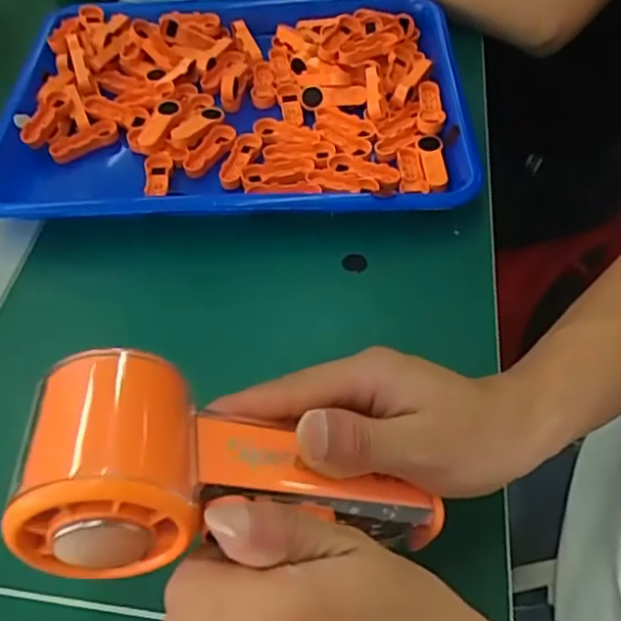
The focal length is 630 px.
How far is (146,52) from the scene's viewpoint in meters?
0.488

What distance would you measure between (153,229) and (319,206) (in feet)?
0.353

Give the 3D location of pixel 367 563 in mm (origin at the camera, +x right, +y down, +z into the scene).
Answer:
(18, 79, 201)

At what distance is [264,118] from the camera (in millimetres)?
466

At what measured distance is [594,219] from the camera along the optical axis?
0.781m

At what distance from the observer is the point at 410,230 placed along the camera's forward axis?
413mm

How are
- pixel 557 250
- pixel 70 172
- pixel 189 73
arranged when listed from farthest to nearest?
1. pixel 557 250
2. pixel 189 73
3. pixel 70 172

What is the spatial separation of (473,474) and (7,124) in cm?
38.3

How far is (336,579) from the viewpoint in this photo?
0.637 ft

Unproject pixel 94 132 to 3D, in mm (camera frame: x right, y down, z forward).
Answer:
(-155, -128, 449)

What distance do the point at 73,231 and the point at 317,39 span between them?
0.249 metres

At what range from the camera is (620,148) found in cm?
71.6

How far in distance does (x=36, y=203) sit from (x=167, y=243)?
0.083 metres

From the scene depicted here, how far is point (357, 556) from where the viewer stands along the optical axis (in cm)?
20.3

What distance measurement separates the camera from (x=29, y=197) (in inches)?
15.53

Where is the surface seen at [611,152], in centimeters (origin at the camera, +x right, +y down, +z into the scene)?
(34.2, -18.0, 71.6)

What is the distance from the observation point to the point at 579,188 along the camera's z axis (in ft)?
2.445

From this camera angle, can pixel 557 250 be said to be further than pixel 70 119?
Yes

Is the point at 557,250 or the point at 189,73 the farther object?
the point at 557,250

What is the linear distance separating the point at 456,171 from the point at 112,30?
29.9 centimetres

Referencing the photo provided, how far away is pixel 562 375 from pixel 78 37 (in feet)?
1.423

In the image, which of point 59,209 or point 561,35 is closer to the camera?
point 59,209

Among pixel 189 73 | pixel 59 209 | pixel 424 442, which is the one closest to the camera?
pixel 424 442
